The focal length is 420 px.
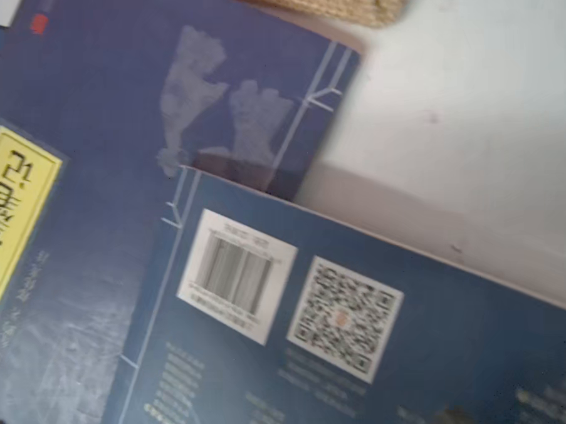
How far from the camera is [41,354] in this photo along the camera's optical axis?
0.474 ft

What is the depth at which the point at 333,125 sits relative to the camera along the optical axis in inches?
6.05

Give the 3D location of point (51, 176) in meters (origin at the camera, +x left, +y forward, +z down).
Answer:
(0.088, 0.147, -0.012)

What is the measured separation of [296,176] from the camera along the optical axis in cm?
14.7

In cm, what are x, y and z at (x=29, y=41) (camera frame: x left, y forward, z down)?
(10.0, 14.8, -6.4)

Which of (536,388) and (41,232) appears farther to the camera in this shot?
(41,232)

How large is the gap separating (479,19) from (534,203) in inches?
2.08

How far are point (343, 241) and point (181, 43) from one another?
0.286 feet

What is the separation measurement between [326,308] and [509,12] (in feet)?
0.313

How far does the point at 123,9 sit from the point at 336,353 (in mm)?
133

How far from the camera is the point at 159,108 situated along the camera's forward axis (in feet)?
0.484

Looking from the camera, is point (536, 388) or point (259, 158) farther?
point (259, 158)

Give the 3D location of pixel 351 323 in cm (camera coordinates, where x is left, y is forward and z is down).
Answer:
(-1.6, 11.9, 2.7)

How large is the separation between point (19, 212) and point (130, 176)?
4.8cm

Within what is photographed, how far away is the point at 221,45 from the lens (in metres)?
0.147

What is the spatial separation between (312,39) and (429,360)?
3.77 inches

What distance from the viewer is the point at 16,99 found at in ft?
0.482

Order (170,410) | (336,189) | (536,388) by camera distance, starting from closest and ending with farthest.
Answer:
(536,388), (170,410), (336,189)

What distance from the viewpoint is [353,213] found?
0.487 feet

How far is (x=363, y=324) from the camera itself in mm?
118

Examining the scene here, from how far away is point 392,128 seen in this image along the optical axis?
0.146 metres

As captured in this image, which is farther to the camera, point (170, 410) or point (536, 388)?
point (170, 410)

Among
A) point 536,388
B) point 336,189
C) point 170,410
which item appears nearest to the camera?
point 536,388
